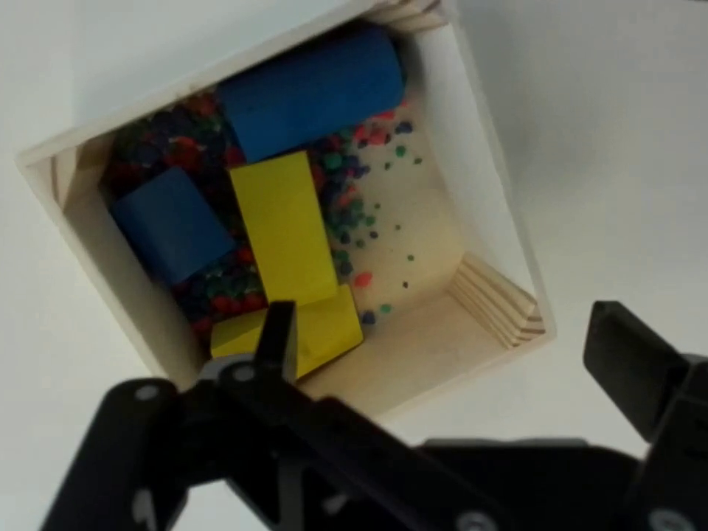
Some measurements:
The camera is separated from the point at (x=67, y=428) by 23.1 centimeters.
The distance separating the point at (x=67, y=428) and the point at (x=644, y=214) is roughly 27.7 centimeters.
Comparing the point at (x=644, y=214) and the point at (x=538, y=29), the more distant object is the point at (x=644, y=214).
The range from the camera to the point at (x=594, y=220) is 25.1 centimeters.
